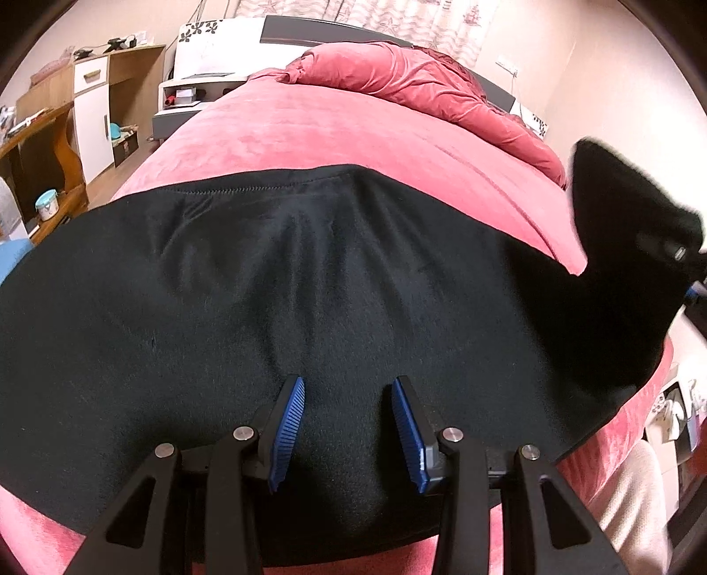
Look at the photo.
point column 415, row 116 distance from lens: 27in
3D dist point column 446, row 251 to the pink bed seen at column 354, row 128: 13in
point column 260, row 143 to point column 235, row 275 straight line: 9in
